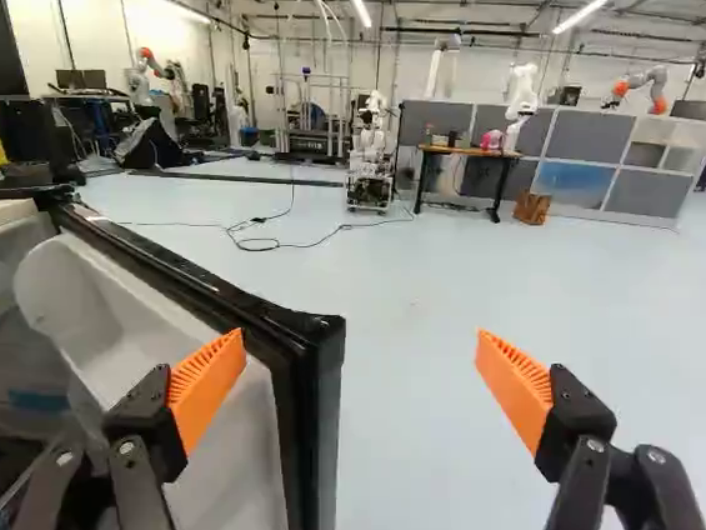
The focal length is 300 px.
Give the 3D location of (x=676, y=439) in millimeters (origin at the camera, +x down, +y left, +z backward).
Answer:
(642, -1192, -1006)

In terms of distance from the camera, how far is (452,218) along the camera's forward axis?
3365mm

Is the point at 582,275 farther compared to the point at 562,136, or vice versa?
the point at 562,136

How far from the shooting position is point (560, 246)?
2718 millimetres

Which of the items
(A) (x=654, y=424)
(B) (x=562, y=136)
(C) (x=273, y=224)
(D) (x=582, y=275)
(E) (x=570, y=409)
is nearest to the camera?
(E) (x=570, y=409)

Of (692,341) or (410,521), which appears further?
(692,341)

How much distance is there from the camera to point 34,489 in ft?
0.286

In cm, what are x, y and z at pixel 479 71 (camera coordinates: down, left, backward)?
(-463.6, -303.7, -710.9)

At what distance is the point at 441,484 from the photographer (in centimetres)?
84.5

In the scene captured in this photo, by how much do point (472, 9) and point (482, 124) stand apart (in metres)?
5.407

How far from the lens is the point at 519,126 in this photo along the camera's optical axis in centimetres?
292.9

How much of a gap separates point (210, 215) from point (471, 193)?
3.032m

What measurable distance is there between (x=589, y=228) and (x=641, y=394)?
2751 millimetres

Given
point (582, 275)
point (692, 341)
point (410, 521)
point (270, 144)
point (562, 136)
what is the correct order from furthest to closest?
point (270, 144) → point (562, 136) → point (582, 275) → point (692, 341) → point (410, 521)

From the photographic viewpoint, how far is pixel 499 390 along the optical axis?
0.151 metres

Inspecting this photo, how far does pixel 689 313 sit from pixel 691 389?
2.924 feet

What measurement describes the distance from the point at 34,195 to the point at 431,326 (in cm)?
147.2

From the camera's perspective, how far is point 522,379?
13.0 centimetres

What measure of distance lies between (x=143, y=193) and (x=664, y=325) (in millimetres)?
4791

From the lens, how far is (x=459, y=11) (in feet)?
22.136

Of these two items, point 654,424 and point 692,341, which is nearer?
point 654,424

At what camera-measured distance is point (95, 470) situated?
4.00 inches

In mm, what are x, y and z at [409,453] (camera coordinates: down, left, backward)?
(596, -178, -924)
